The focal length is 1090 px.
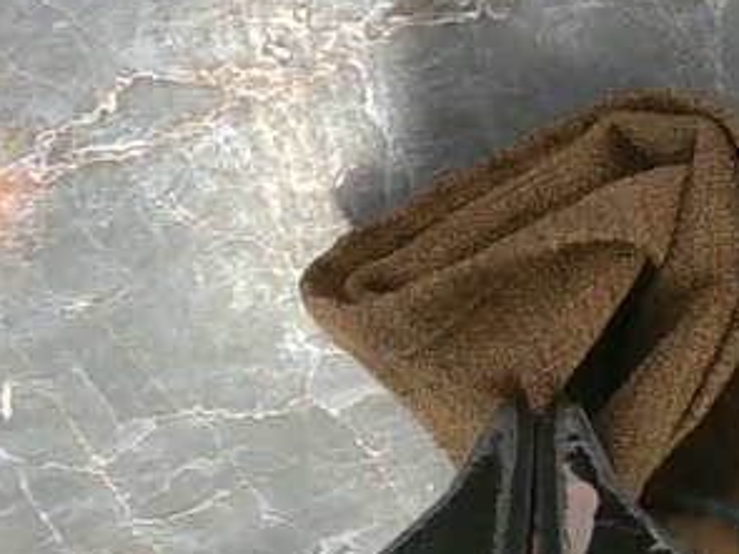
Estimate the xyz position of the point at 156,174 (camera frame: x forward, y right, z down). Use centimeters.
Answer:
(17.8, -3.2, -1.6)

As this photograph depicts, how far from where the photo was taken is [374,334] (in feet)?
0.503

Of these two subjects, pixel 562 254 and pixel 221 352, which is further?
pixel 221 352

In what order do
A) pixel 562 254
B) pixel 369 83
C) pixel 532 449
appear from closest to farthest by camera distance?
pixel 532 449 → pixel 562 254 → pixel 369 83

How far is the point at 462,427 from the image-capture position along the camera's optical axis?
15.6 centimetres

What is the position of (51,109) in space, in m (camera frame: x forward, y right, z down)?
(0.176, -0.047, -0.026)

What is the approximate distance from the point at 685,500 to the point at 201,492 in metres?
0.090

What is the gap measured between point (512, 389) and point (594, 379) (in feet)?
0.045

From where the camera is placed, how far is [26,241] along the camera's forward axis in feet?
0.608

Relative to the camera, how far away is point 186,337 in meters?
0.190

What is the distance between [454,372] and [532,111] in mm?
45

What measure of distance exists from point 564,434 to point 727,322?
3.4 centimetres

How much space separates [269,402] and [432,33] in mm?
70

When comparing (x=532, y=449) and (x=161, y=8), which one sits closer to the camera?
(x=532, y=449)

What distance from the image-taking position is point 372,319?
153 mm

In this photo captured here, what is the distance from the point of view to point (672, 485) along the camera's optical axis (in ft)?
0.512

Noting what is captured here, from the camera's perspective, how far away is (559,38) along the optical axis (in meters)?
0.164

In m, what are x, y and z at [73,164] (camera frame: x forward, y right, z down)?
(0.179, -0.045, -0.018)

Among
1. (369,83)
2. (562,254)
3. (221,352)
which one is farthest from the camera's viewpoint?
(221,352)

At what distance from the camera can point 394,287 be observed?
0.158 m

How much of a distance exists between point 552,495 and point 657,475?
0.053m

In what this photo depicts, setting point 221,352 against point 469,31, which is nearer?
point 469,31

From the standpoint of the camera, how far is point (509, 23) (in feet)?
0.536
